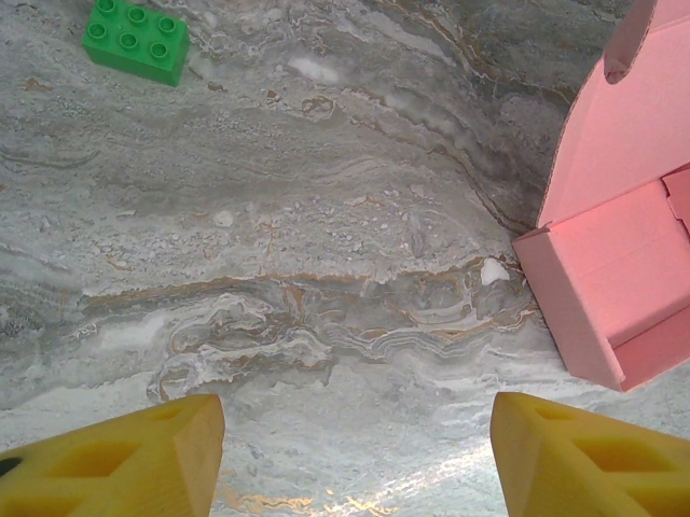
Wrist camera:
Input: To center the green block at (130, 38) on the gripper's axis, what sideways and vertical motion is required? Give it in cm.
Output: Left: 12.5 cm, then up: 8.2 cm
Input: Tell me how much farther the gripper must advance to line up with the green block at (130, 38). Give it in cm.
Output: 19.2 cm
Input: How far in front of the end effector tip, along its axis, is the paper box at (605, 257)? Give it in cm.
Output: 21.3 cm
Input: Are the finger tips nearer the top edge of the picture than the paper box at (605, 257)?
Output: No
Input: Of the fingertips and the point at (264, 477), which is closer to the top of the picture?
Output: The fingertips
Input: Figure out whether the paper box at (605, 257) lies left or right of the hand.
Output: Right
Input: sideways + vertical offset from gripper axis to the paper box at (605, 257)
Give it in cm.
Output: Right: 18.4 cm, then down: 6.1 cm
